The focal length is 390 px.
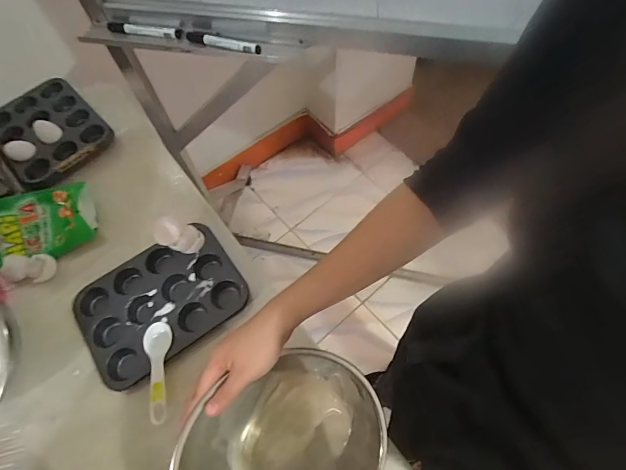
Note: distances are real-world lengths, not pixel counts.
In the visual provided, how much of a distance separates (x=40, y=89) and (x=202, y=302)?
0.634 meters

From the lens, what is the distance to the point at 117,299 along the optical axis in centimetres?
62.9

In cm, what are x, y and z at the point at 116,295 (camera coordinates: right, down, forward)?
(-32.0, 9.9, 63.1)

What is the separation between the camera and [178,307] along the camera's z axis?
61.2 centimetres

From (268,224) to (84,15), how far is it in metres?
0.880

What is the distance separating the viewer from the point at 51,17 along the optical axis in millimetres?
774

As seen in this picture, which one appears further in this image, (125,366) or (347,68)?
(347,68)

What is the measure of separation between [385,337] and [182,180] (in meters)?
0.835

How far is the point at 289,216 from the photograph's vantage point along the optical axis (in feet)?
4.989

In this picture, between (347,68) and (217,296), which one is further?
(347,68)

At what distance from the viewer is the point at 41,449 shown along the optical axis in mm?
551

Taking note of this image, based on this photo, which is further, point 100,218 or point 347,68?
point 347,68

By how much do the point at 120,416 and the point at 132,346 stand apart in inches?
3.95

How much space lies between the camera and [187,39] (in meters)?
0.671

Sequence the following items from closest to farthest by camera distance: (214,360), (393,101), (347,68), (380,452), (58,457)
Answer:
(214,360) < (380,452) < (58,457) < (347,68) < (393,101)

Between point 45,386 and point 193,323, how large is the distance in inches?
9.75

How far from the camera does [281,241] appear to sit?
58.16 inches

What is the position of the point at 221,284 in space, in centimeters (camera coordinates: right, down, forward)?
(-15.2, 8.2, 64.0)

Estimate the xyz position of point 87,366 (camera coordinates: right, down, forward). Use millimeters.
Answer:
(-344, 201, 593)

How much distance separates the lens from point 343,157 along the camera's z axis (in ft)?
5.403

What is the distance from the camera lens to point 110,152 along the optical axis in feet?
2.513

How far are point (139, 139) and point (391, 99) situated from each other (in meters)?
1.060

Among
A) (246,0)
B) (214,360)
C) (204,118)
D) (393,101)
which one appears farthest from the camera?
(393,101)
